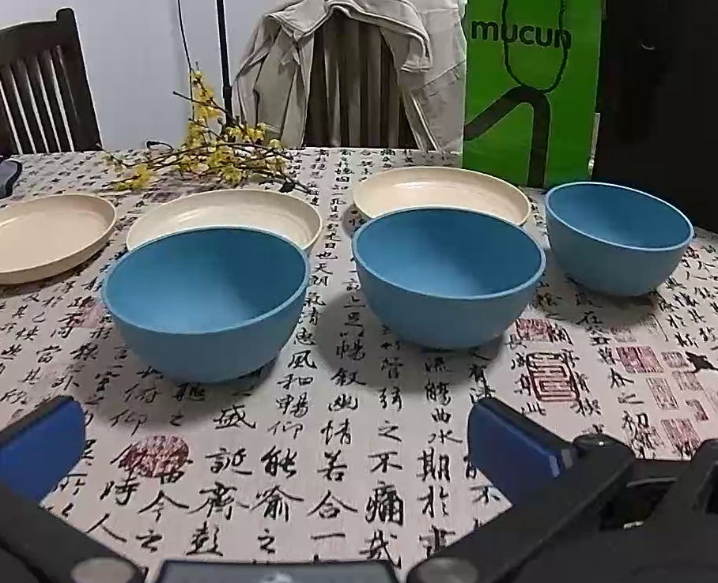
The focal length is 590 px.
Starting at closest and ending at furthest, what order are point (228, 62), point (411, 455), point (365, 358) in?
1. point (411, 455)
2. point (365, 358)
3. point (228, 62)

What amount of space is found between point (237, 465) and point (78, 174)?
64.9 cm

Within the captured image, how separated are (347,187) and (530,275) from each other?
1.176 ft

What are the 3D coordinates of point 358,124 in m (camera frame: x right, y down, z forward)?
(0.004, -0.434, 1.493)

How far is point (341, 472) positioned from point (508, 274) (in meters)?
0.226

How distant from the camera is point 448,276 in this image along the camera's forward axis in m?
0.521

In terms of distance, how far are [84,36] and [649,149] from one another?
54.95 inches

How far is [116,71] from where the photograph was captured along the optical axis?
1564 mm

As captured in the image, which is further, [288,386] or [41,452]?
[288,386]

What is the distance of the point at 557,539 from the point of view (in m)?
0.069

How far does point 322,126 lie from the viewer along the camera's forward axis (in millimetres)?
1495

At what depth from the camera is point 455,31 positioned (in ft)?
4.326

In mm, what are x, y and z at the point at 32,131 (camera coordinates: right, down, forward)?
(-719, -355, 1127)

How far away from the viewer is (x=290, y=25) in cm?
132.2

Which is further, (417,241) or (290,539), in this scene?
(417,241)

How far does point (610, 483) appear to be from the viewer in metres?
0.080

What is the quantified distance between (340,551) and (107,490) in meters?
0.149

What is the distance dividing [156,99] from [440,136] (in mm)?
1048

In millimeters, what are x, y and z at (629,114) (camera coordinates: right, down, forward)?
(349, -216, 667)

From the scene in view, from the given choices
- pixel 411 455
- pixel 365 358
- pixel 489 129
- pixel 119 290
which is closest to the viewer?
pixel 411 455

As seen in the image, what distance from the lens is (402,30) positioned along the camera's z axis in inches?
52.22

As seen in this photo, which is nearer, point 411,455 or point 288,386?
point 411,455

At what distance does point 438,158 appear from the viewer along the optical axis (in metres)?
0.861
